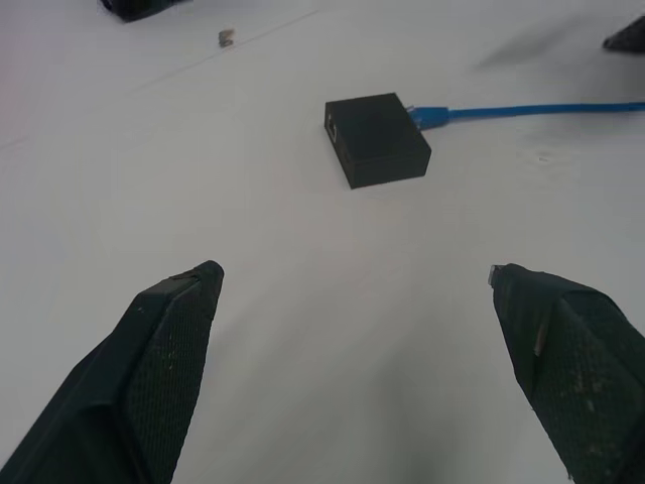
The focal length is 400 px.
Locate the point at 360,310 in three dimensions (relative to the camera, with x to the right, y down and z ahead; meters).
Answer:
(0.016, 0.028, 0.170)

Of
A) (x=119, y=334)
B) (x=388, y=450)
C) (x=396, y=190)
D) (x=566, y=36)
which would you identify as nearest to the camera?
(x=119, y=334)

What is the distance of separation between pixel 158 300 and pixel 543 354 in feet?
0.24

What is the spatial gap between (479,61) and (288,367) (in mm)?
265

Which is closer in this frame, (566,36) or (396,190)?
(396,190)

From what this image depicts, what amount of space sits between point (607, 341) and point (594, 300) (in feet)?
0.03

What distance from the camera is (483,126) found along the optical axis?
0.25 meters

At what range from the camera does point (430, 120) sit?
24.5 centimetres

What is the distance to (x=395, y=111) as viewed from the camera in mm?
233

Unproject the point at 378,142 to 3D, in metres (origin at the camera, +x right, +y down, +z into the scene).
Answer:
(0.031, -0.056, 0.218)

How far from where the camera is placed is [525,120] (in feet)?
0.83

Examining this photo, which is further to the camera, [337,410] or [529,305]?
[337,410]

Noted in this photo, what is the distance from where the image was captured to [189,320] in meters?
0.08

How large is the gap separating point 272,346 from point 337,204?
0.09 m

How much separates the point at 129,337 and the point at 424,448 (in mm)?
105

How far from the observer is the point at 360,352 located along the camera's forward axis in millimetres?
159

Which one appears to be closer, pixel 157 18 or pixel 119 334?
pixel 119 334

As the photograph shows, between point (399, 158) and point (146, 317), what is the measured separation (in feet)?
0.57

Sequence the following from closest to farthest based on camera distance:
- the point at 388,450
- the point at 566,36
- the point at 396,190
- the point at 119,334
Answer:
1. the point at 119,334
2. the point at 388,450
3. the point at 396,190
4. the point at 566,36

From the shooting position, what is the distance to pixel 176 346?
0.240 ft

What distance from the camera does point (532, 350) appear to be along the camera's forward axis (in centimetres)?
8.0

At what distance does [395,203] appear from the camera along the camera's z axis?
0.21 m

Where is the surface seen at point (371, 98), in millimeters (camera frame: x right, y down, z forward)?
(30, -89, 240)
